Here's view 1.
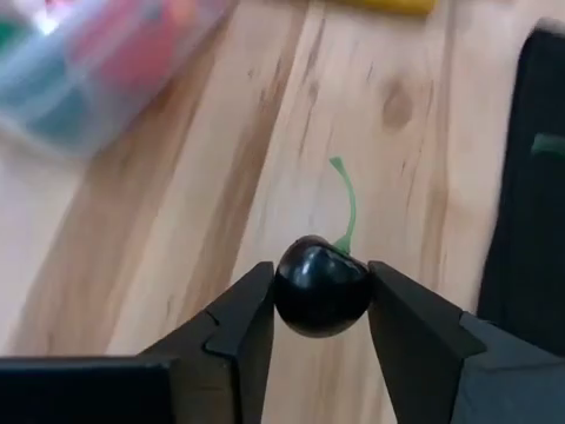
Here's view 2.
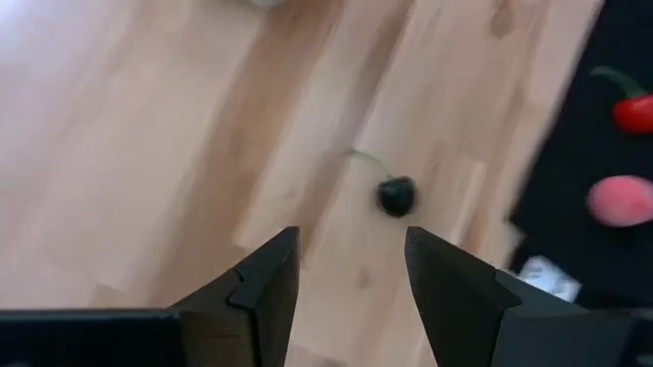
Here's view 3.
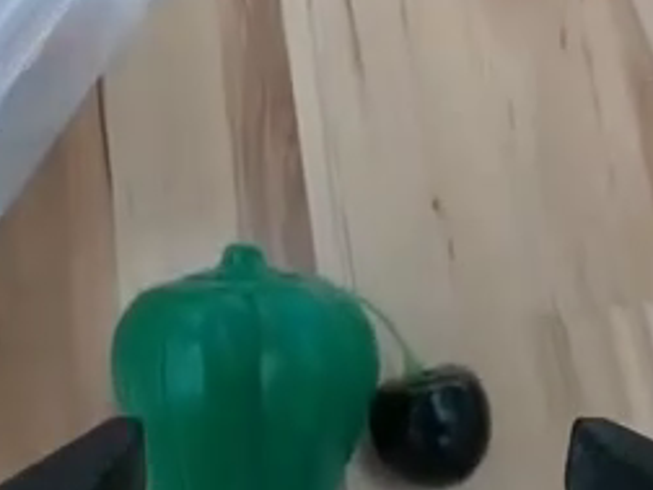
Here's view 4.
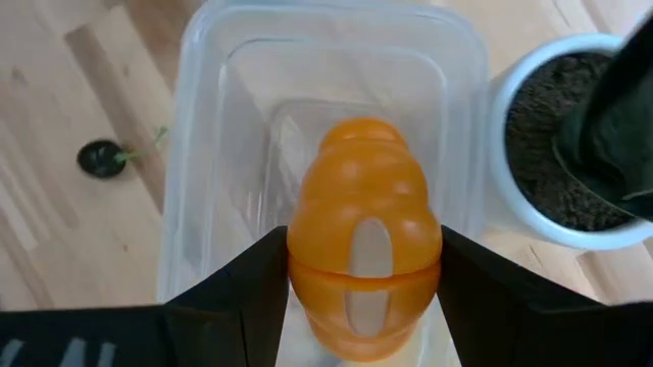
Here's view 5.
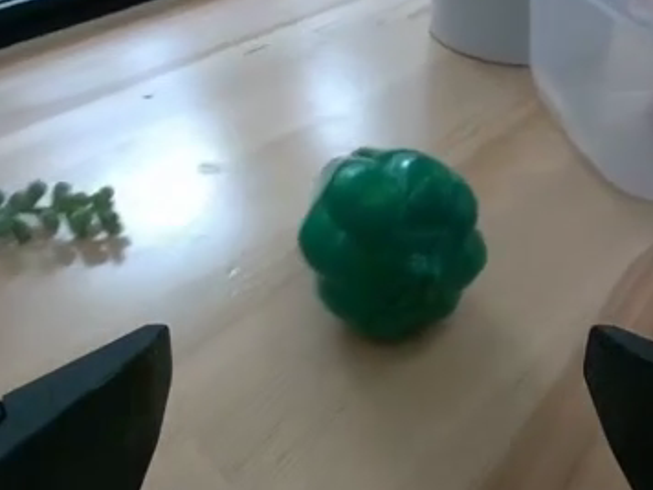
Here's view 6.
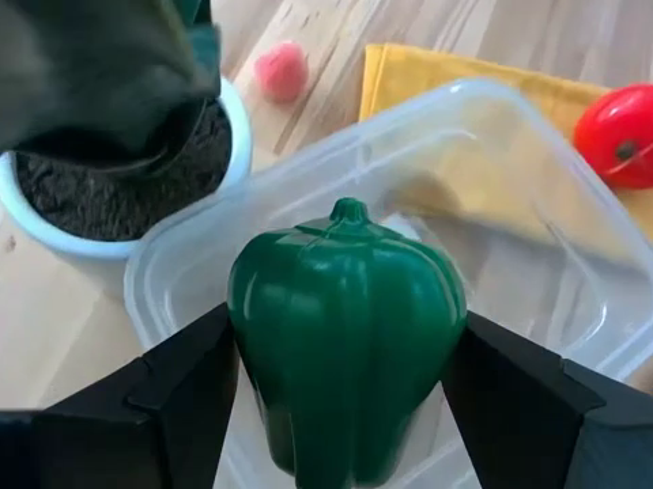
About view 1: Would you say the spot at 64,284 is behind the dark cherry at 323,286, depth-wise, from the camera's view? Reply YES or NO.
YES

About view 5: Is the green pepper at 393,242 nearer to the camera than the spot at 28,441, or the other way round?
spot at 28,441

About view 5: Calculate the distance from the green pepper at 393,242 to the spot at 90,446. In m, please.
0.083

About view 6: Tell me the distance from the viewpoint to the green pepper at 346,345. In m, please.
0.074

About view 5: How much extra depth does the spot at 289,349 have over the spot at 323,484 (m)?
0.029

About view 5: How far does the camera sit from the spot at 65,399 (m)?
0.074

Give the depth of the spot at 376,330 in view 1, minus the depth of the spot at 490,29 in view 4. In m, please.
-0.121

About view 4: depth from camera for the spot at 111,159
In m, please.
0.198

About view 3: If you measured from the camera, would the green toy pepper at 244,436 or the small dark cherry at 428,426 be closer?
green toy pepper

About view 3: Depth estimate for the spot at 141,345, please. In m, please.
0.145

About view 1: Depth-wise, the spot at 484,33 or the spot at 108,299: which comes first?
spot at 108,299

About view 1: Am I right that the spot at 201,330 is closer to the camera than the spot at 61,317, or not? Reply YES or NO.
YES

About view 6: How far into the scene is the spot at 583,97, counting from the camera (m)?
0.299

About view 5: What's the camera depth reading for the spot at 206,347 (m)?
0.167

